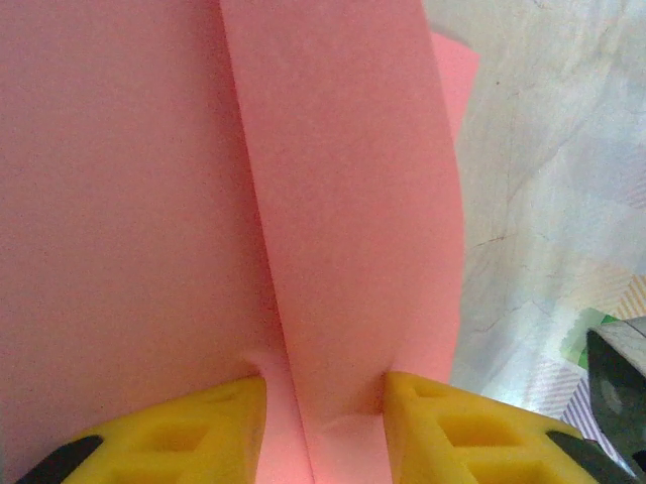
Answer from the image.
To grasp the paper at pixel (137,284), the jaws have to slide left.
In the tool frame, the up-or-down offset from the tool line to the paper at pixel (137,284) is 3.9 cm up.
